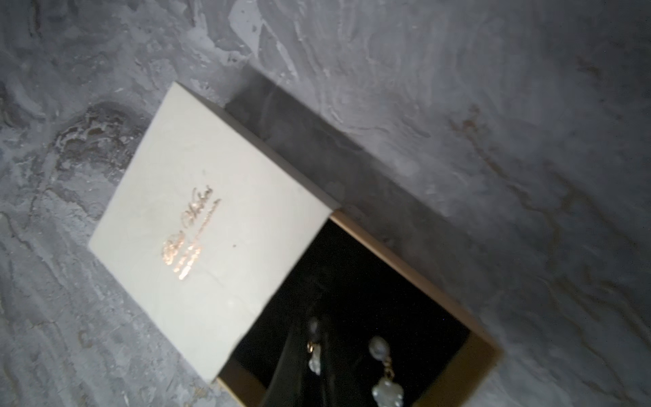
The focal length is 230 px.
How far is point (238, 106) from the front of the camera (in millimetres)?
134

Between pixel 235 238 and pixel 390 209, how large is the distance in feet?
0.247

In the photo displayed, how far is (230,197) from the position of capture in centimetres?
9.5

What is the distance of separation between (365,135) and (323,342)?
0.090m

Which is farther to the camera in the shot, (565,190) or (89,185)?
(89,185)

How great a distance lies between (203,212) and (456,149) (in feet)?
0.395

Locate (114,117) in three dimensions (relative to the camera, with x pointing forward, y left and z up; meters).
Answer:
(0.155, 0.137, 0.052)

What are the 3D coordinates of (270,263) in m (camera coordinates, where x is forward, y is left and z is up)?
(0.092, 0.018, -0.024)

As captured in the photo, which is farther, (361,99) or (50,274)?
(50,274)

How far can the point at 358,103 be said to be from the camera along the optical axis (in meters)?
0.120

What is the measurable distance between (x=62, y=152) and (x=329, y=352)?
0.224m

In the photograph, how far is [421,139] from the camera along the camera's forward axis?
113mm

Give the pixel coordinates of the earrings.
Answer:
[389, 393]

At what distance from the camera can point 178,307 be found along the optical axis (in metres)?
0.102

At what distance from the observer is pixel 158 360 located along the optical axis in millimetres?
148

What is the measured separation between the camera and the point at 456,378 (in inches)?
3.45

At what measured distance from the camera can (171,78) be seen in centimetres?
14.4
